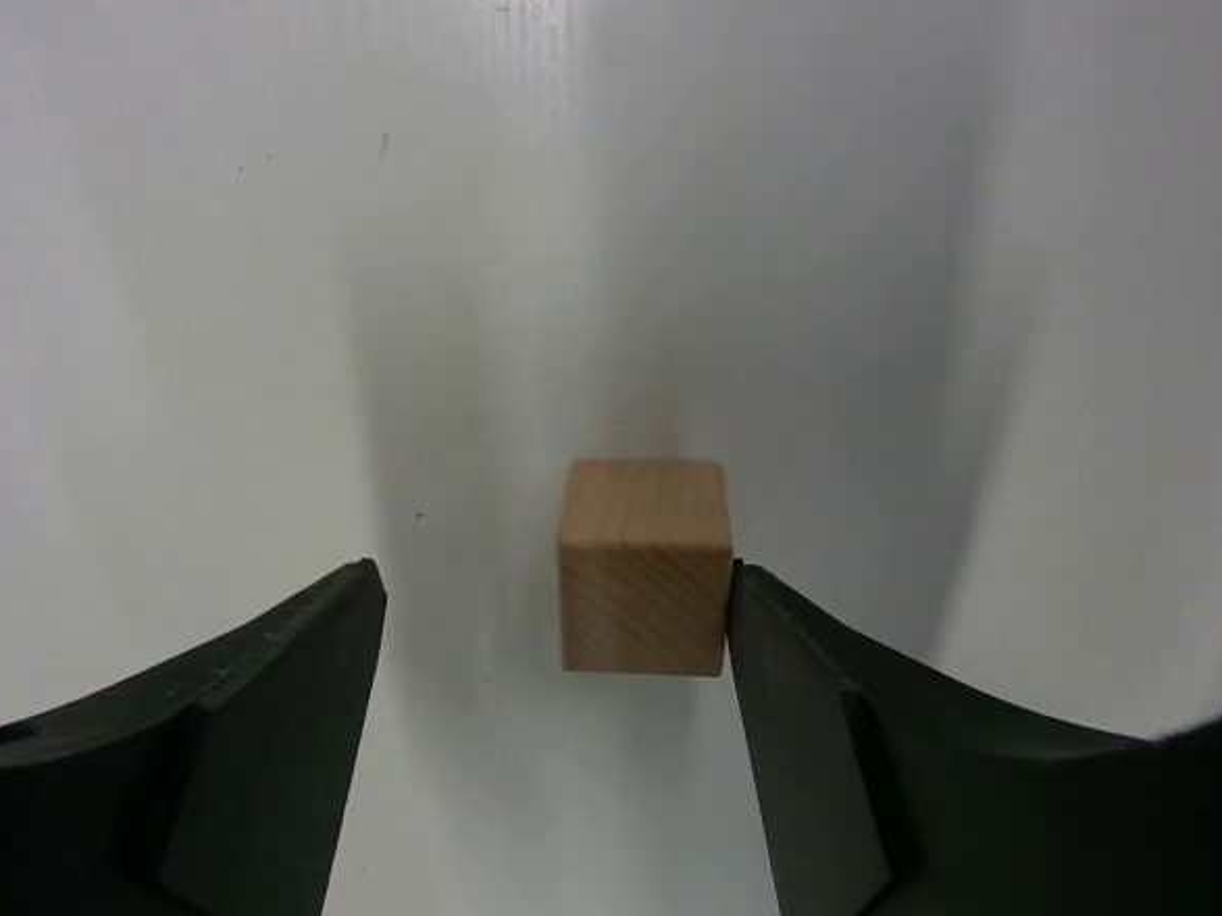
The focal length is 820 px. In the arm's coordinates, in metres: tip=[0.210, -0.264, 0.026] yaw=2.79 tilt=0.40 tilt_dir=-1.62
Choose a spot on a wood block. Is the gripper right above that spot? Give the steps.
Wood block: pixel (646, 525)
Where the gripper would land: (549, 585)
Offset right in the image ≈ 0.017 m
Offset up in the image ≈ 0.015 m
Image right, in the arm's axes = (cos(yaw), sin(yaw)) = (cos(2.79), sin(2.79)) = (-0.939, 0.344)
Image up, in the arm's axes = (-sin(yaw), cos(yaw)) = (-0.344, -0.939)
Move = offset right · image right + offset up · image up = 0.017 · (-0.939, 0.344) + 0.015 · (-0.344, -0.939) = (-0.021, -0.008) m
Goal = tip + move = (0.210, -0.264) + (-0.021, -0.008) = (0.189, -0.272) m
Length of the move = √((-0.021)² + (-0.008)²) = 0.022 m
Lined up (within 0.02 m)? 0.022 ≥ 0.02, so no
